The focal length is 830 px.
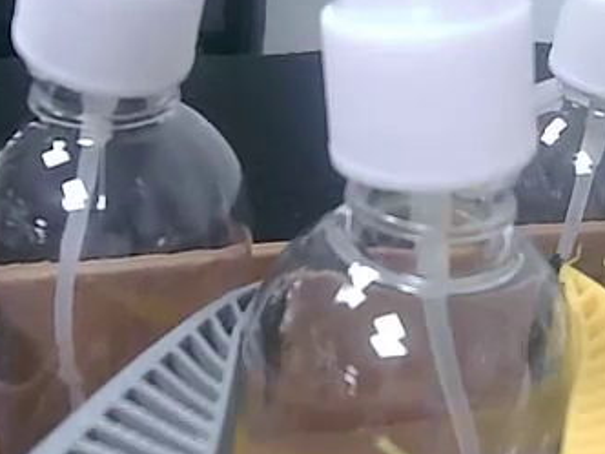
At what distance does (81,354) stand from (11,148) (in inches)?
1.13

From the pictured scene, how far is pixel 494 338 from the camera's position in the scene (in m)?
0.095

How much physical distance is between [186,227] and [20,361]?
1.17 inches

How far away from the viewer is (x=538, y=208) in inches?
5.21

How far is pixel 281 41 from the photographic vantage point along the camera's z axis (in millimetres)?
1981

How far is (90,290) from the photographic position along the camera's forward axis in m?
0.112

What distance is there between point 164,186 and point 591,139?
6.6 centimetres

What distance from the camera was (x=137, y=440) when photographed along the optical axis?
9.4cm

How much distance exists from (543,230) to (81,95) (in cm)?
7.5

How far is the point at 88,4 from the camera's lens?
9.1 cm

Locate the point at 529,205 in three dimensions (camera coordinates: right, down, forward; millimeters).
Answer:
(37, -3, 133)

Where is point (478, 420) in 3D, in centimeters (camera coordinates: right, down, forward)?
(2.0, 2.2, 9.6)

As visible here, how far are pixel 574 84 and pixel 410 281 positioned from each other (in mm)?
51

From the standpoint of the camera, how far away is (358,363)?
0.315ft

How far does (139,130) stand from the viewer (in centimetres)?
10.5

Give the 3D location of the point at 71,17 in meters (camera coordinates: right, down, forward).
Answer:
(-0.025, -0.023, 0.092)

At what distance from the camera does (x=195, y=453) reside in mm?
94
